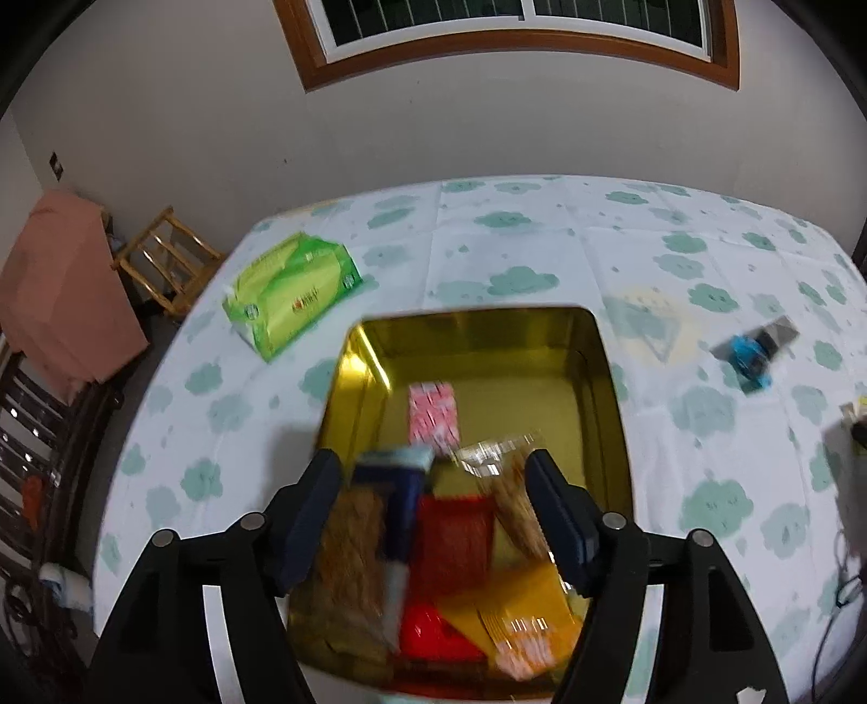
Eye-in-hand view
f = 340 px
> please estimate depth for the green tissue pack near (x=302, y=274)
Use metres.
0.302 metres
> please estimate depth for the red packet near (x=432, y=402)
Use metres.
0.220 metres
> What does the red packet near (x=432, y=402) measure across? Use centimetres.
3.1 centimetres
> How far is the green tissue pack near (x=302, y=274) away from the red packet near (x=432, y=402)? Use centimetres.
18.9 centimetres
